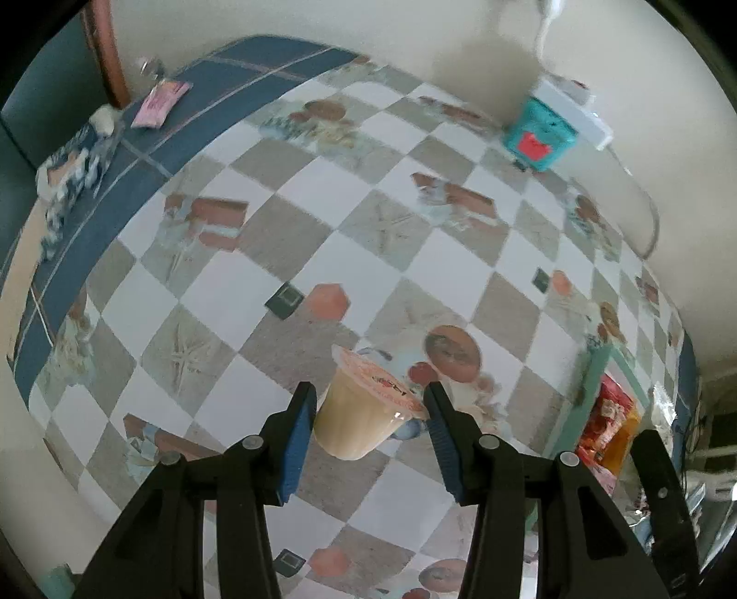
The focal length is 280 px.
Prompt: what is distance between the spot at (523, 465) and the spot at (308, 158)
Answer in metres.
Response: About 0.277 metres.

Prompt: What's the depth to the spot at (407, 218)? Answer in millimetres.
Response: About 234 millimetres.

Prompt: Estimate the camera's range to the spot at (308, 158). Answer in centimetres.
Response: About 23.5 centimetres.

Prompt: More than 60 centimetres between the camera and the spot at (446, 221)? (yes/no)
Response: No.

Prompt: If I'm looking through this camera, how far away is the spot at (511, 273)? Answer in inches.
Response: About 9.4 inches.

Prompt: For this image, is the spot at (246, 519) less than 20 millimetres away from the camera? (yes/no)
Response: No.

